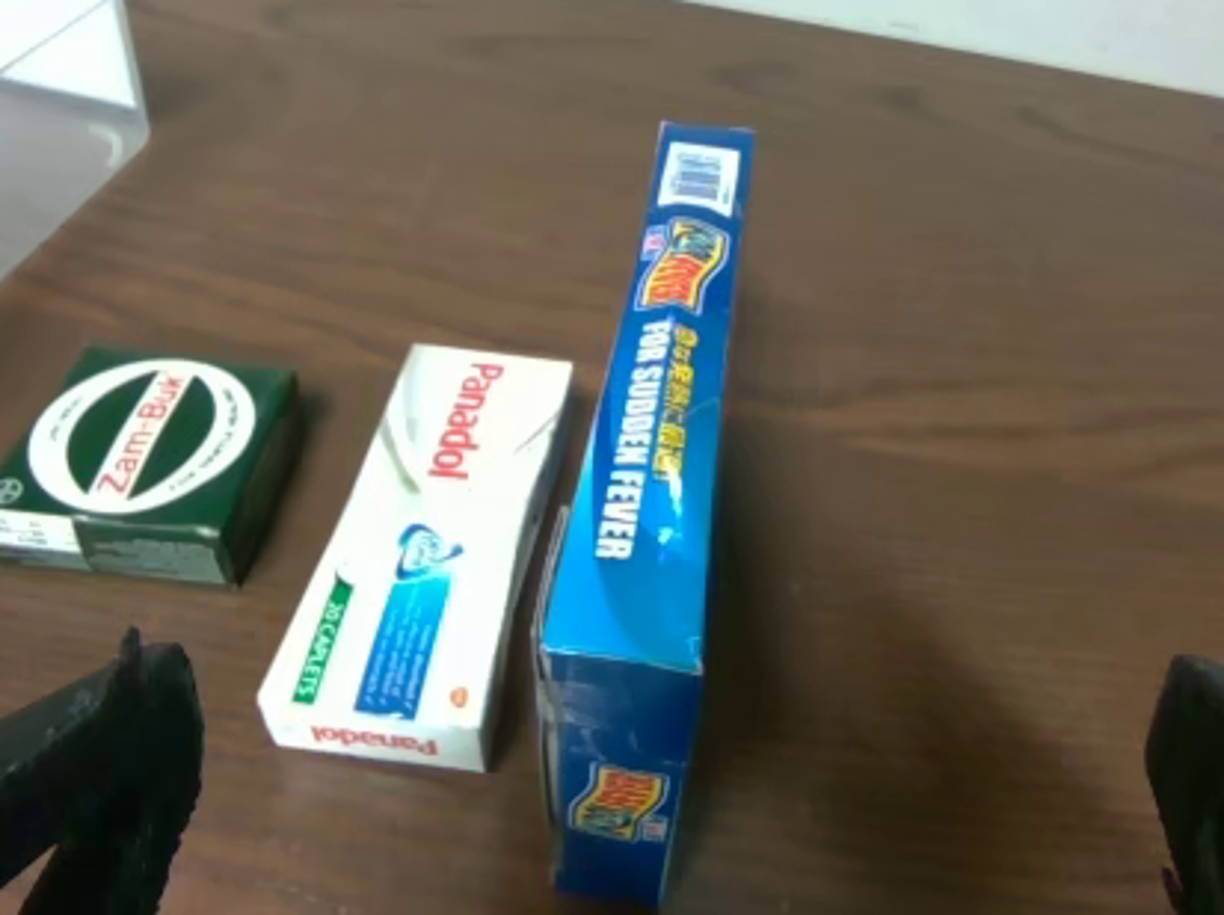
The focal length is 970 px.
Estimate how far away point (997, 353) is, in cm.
37.6
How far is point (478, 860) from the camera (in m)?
0.22
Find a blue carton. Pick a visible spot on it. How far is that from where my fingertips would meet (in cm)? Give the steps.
Where the fingertips would meet: at (670, 730), depth ≈ 9.5 cm
Blue carton: at (626, 587), depth ≈ 15.4 cm
Ahead = object depth - fingertip depth = 15.4 - 9.5 = 5.9 cm
Right of the fingertips ≈ -0.7 cm
Down from the fingertips ≈ -0.1 cm
Distance = √(ahead² + right² + down²) = √(5.9² + (-0.7)² + (-0.1)²) = 5.9 cm
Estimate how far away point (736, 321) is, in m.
0.37
